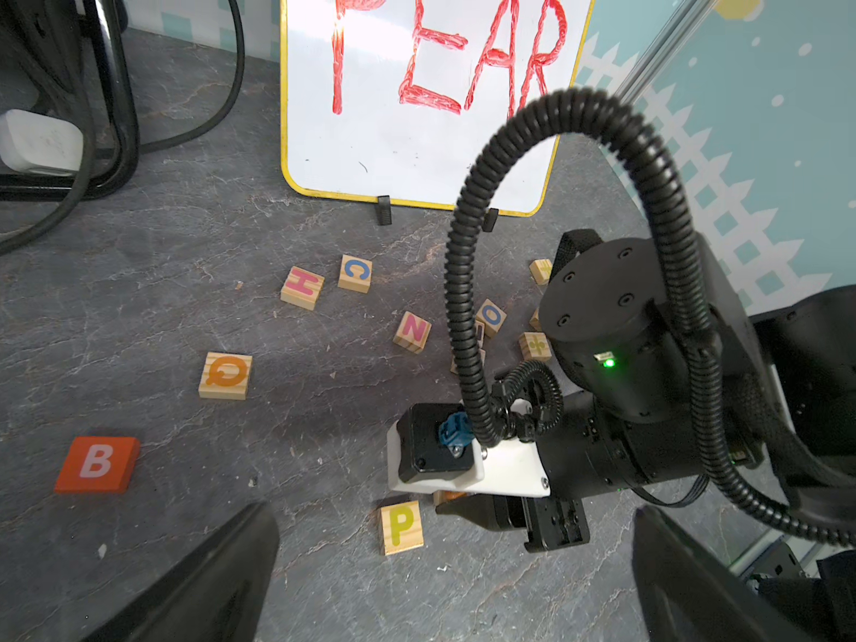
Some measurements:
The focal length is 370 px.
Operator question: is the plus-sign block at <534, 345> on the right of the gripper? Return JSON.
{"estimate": true}
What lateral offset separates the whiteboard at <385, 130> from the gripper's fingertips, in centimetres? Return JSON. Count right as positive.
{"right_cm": -6.7}
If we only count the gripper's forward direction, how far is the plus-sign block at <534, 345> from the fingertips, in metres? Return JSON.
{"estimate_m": 0.301}
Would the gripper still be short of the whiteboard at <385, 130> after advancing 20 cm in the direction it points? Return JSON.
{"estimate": true}
